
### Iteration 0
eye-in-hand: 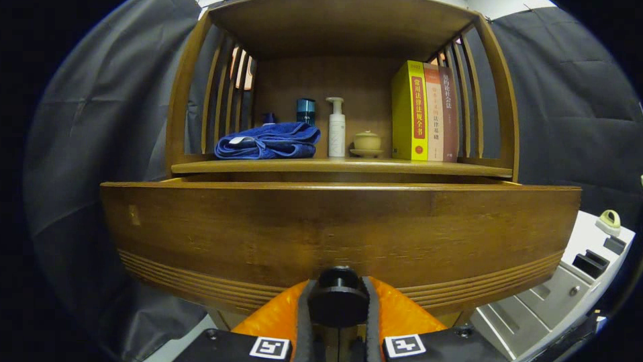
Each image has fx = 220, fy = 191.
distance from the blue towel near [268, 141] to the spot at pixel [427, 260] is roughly 26.8 cm
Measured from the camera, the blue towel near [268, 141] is 31.2 cm away.
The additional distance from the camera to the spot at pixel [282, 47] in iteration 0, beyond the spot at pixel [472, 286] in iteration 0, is 37.5 cm.
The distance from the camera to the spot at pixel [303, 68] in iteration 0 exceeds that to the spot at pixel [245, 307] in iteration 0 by 42.1 cm.

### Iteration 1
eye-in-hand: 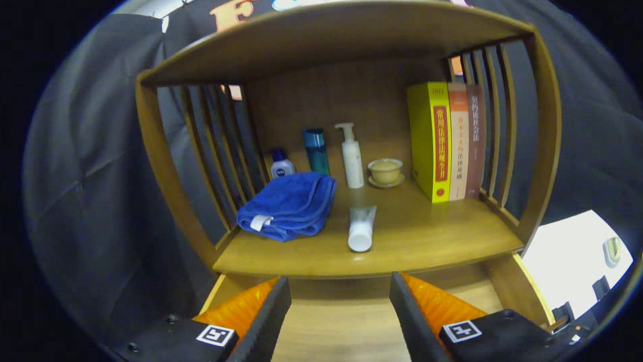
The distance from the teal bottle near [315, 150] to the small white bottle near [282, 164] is 10.4 cm.

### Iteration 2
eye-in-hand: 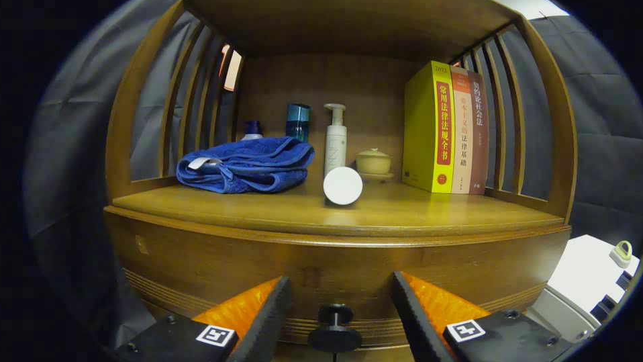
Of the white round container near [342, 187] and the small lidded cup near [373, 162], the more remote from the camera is the small lidded cup.
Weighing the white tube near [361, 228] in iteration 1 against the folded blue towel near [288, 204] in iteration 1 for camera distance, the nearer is the white tube.

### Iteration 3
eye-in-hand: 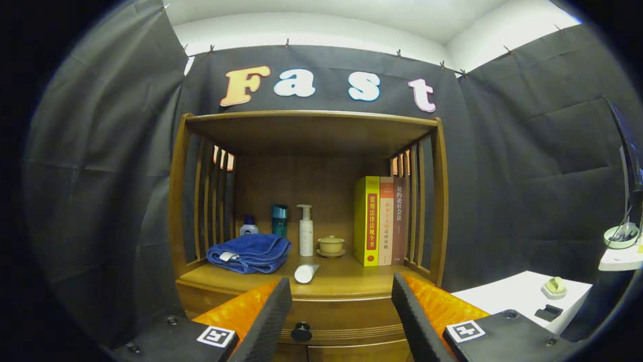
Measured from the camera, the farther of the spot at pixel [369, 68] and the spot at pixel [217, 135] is the spot at pixel [369, 68].
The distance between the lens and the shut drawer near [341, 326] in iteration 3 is 34.6 cm.
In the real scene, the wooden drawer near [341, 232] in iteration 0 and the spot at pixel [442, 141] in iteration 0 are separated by 38.3 cm, point to point.
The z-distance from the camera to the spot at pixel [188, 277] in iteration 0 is 15.7 cm.
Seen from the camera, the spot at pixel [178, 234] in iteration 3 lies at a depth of 41.0 cm.
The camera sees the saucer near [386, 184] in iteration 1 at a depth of 53.7 cm.
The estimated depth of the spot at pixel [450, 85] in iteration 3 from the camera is 163.8 cm.
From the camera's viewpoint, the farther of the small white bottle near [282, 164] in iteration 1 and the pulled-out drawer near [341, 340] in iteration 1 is the small white bottle.
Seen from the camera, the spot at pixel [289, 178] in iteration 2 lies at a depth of 31.6 cm.
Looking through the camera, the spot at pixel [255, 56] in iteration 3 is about 148.0 cm away.
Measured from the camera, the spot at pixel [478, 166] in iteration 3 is 142.5 cm away.
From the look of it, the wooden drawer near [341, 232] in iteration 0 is 14.4 cm from the camera.
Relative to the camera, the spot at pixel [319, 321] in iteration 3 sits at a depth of 34.8 cm.
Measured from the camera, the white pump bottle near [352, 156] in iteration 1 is 53.4 cm away.
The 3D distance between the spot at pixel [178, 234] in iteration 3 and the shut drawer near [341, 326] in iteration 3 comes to 41.8 cm.
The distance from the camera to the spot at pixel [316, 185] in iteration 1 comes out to 47.1 cm.
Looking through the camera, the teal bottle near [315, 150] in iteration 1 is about 56.4 cm away.
